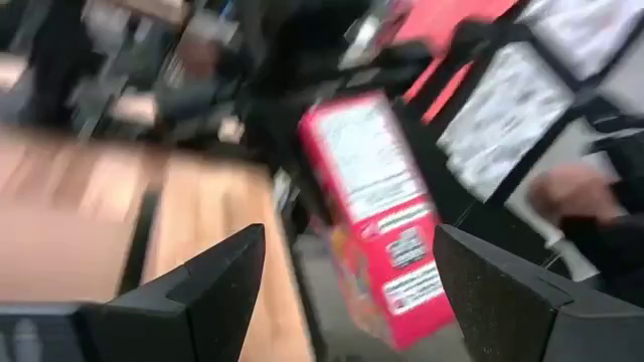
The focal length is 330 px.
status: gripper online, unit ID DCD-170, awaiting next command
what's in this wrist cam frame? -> A blurry, tilted view past two dark gripper fingers shows a red package with white label panels, a light wood surface and a cluttered background.
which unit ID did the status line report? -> The unit ID is DCD-170.
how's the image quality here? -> Blurry, with the background badly smeared
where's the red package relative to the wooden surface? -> The red package is to the right of the wooden surface.
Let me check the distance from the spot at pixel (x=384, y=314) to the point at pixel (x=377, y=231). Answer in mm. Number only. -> 41
